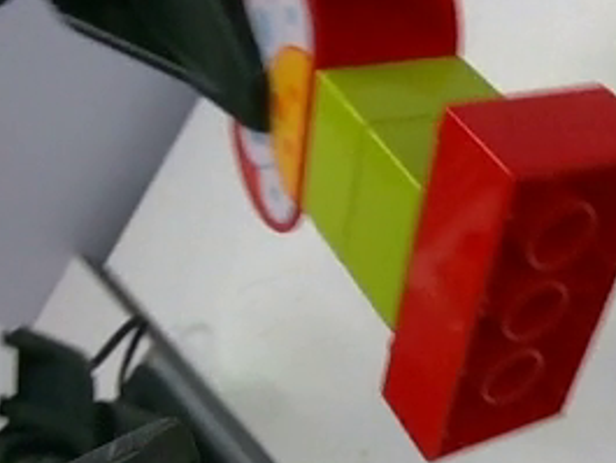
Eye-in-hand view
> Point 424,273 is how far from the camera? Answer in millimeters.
About 150 mm.
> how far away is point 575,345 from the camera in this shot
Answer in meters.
I'd say 0.157 m.
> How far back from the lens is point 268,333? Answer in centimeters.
65.0 cm or so.
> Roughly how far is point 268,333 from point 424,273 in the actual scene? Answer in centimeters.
Around 50.6 cm, point to point.
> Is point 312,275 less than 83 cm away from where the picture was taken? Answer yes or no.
Yes
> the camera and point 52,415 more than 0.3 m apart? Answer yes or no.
Yes
